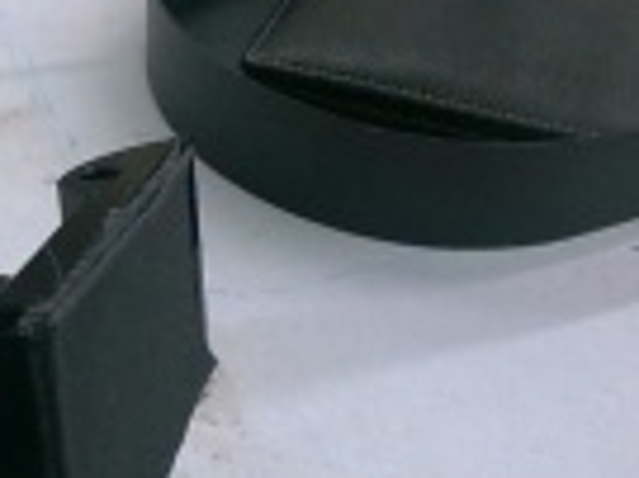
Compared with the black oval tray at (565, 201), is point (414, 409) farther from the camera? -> no
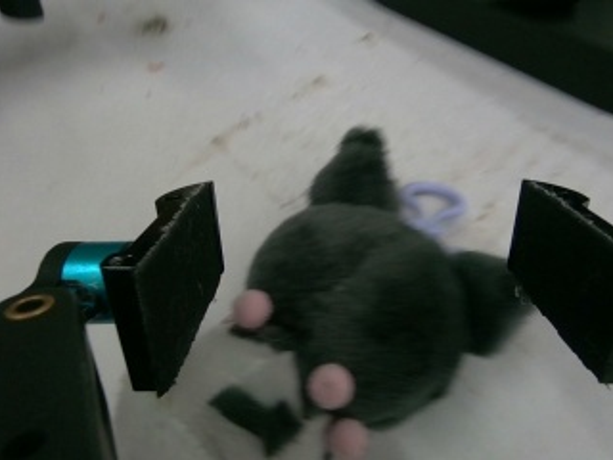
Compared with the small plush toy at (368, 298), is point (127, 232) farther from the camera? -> yes
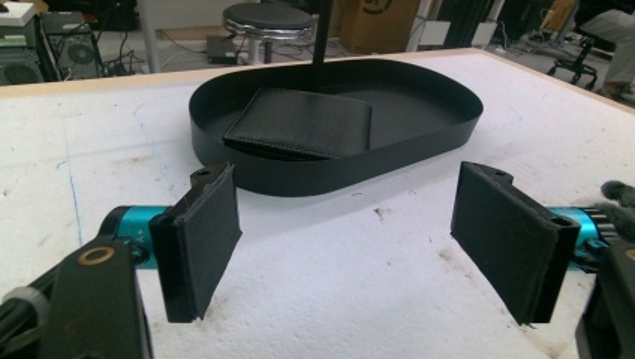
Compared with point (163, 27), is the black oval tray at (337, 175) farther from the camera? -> no
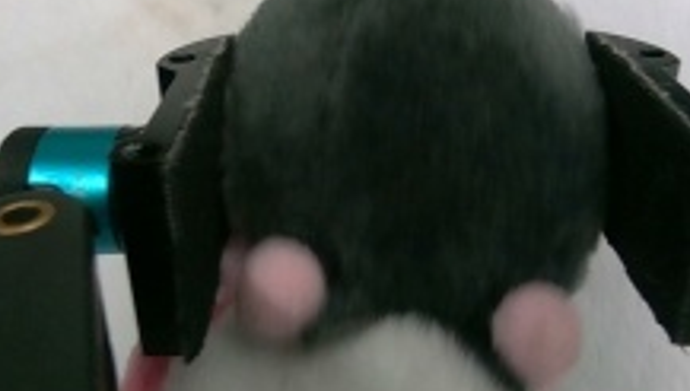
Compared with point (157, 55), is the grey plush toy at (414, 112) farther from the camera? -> no
